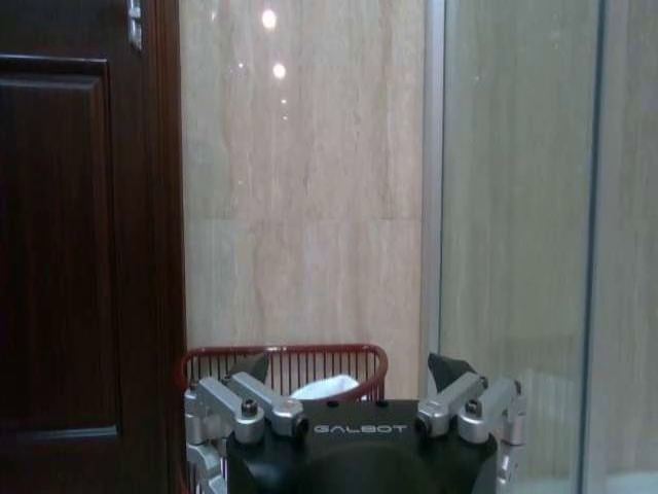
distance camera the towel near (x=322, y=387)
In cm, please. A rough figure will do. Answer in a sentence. I'd estimate 62 centimeters.
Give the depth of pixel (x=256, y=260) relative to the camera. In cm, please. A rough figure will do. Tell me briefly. About 67 centimeters from the camera.
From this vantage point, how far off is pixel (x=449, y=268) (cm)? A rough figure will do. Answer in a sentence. I'd estimate 65 centimeters.
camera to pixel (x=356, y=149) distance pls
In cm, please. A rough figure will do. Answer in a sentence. It's roughly 66 centimeters from the lens.
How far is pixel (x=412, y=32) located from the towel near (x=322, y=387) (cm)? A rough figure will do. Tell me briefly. Best guess: 55 centimeters.
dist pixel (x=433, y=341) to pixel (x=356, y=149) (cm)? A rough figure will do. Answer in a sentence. That's roughly 33 centimeters.
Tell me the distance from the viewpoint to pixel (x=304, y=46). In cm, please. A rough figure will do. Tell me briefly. Estimated at 65 centimeters.
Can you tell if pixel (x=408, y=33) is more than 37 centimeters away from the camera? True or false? True.
